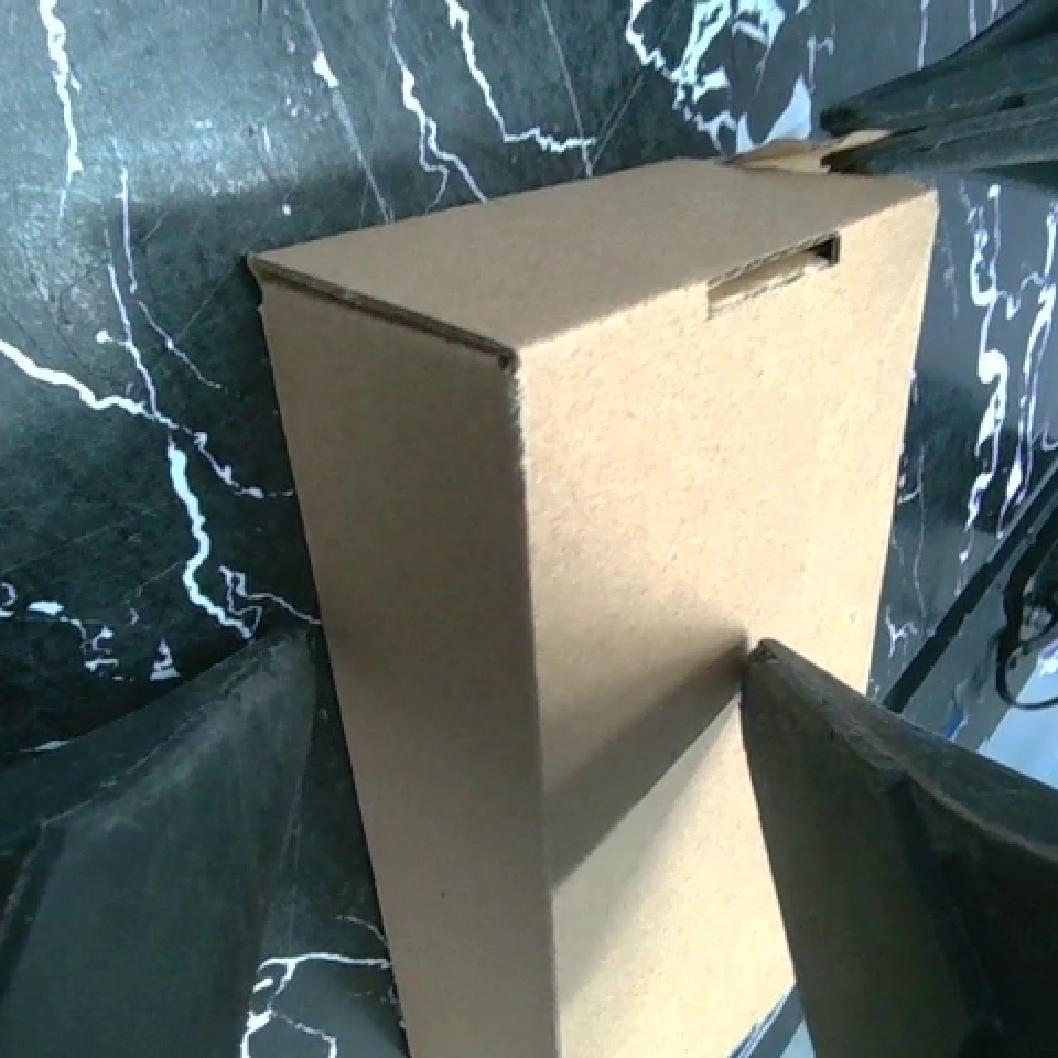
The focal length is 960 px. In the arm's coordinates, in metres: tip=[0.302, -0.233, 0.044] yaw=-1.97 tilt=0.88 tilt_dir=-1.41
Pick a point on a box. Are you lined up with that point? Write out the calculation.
Box: at (596, 358)
Spot straight below the gripper: (520, 651)
Gap right in the picture ~ -0.014 m, ignoring height (the point only appears right of the landing spot because of the viewpoint)
Gap up in the picture ~ 0.055 m
Picture right, in the arm's axes = (cos(yaw), sin(yaw)) = (cos(-1.97), sin(-1.97)) = (-0.389, -0.921)
Picture up, in the arm's axes = (-sin(yaw), cos(yaw)) = (0.921, -0.389)
Move = gap right * picture right + gap up * picture up = -0.014 * (-0.389, -0.921) + 0.055 * (0.921, -0.389) = (0.056, -0.009) m
Target = tip + move = (0.302, -0.233) + (0.056, -0.009) = (0.358, -0.242) m
Length of the move = sqrt(0.056**2 + (-0.009)**2) = 0.057 m
Lined up (within 0.02 m)? 0.057 >= 0.02, so no
